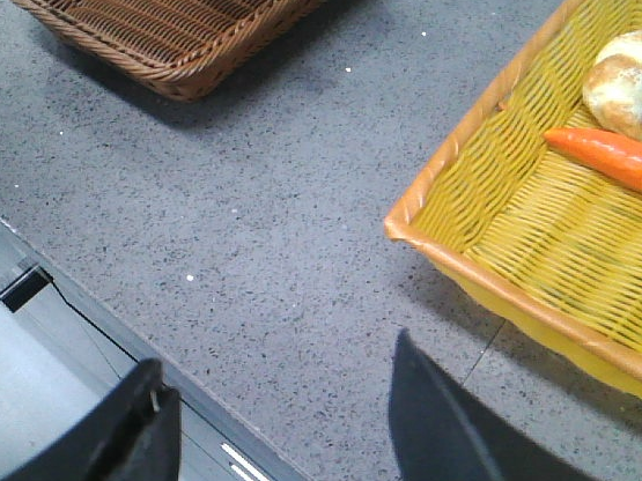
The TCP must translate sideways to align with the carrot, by 8.9 in right.
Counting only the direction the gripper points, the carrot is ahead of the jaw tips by 11.2 in.
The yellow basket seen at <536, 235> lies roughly 12.2 in from the fingertips.
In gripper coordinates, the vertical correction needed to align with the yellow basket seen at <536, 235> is 2.2 in down.
